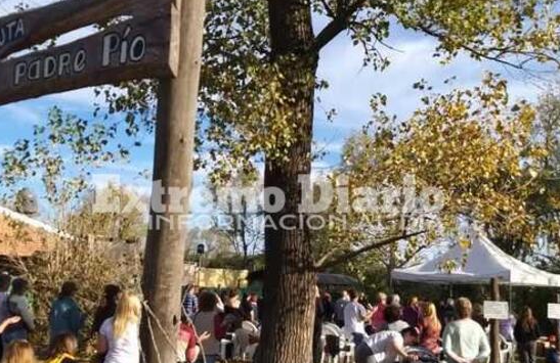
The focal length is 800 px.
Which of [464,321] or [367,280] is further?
[367,280]

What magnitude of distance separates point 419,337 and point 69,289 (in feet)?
16.2

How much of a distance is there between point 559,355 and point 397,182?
924 cm

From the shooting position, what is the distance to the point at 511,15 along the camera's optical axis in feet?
32.6

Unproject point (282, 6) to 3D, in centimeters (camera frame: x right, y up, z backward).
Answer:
(2, 221, -1019)

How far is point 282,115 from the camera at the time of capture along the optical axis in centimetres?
909

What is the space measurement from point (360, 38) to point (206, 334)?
4302 millimetres

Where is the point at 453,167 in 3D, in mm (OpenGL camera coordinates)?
(2122, 175, -9873)

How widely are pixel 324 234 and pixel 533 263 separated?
31.0 meters

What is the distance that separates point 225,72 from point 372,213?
8.53 ft

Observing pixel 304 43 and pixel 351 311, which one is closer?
pixel 304 43

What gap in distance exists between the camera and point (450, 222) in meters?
10.1

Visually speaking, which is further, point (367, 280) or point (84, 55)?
point (367, 280)

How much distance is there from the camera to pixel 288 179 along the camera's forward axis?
10.1 meters

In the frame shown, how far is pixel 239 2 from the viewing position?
32.2 feet

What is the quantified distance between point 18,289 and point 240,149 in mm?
3366

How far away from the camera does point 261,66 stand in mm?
9262

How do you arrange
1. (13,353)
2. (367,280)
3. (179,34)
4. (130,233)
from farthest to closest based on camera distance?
(367,280)
(130,233)
(13,353)
(179,34)

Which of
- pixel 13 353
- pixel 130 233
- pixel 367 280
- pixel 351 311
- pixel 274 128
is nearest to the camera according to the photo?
pixel 13 353

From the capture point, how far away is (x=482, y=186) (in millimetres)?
10115

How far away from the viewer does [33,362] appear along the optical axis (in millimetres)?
6101

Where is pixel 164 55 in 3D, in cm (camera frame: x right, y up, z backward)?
(-56, 61, -387)

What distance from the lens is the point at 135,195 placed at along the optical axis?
73.4 feet
